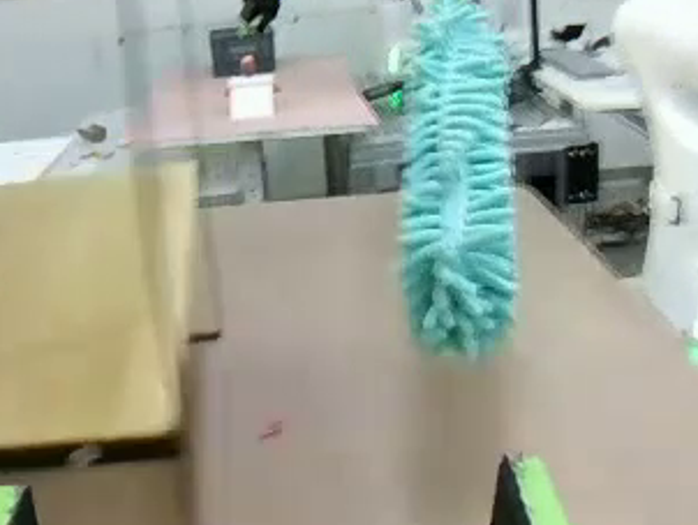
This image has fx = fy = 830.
1. Along the viewing direction, how far away is the spot at (645, 324), in m?
Its depth is about 0.709 m.
2. How far is the spot at (500, 355) from where the picture was taken, in m?
I'd say 0.675 m.
3. At what distance from the camera does the spot at (246, 156) appear, in m?
That's 2.017 m.
4. Quick one: depth of the spot at (220, 1), in m?
It's 3.349 m away.
5. How far off is the spot at (313, 213) from whoever took this picture, in m?
1.027 m, roughly.
6. Give me the depth of the spot at (493, 371). (Unit: m)
The spot at (493, 371) sits about 0.656 m away.
